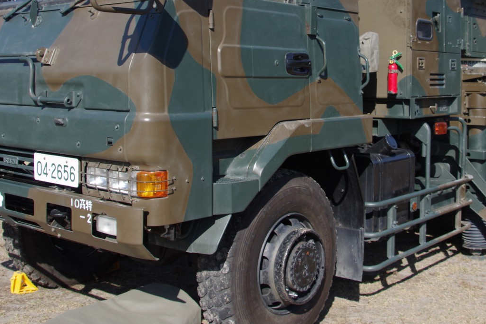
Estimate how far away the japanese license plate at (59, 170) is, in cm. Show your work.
Edge pixels: (33, 166), (79, 173)
True size ≈ 24.9 cm
Size in pixels = √((79 − 33)² + (173 − 166)²) = 47 px
Focal length ≈ 740 px
Distance = focal length × true size ÷ size in pixels = 740 × 24.9 ÷ 47 = 392.0 cm
